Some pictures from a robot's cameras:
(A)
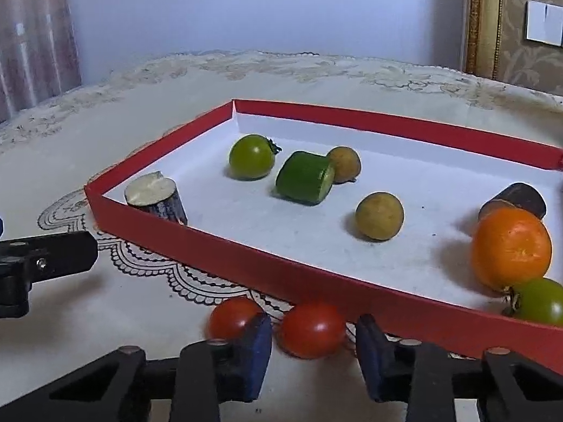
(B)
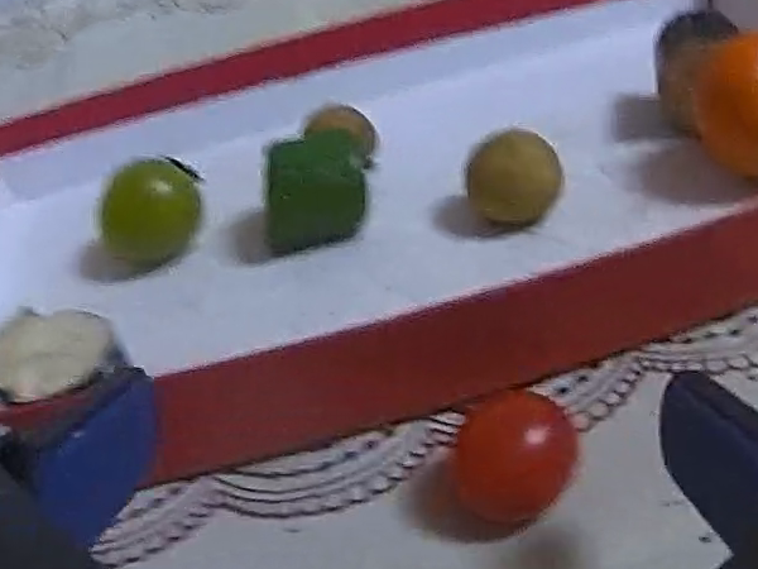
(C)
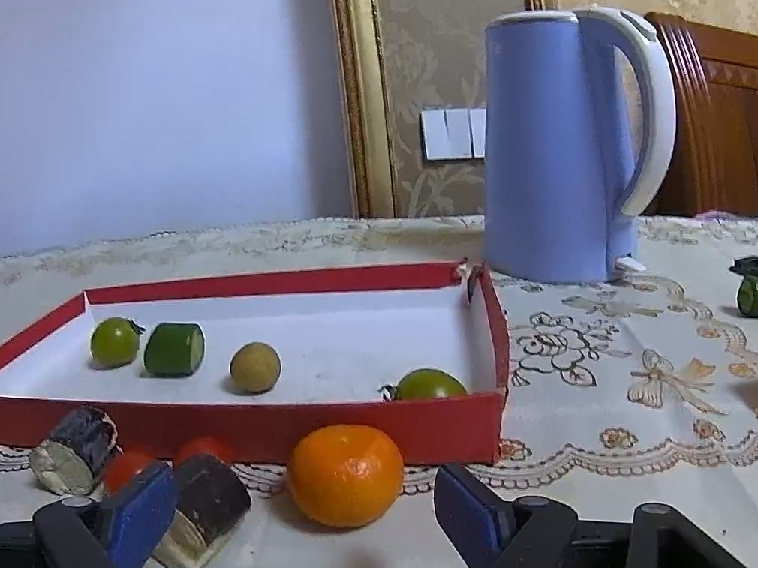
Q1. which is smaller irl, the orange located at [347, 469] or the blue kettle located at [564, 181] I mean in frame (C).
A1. orange

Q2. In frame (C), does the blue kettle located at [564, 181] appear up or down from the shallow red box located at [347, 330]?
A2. up

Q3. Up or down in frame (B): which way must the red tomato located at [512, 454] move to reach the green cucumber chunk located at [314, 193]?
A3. up

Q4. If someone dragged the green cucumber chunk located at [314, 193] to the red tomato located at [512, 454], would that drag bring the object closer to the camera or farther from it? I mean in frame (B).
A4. closer

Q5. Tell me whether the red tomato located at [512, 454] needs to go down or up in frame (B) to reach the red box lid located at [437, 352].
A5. up

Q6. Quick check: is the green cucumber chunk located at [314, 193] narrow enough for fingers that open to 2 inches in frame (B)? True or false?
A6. True.

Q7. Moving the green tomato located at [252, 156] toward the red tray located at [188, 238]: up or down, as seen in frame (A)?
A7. down

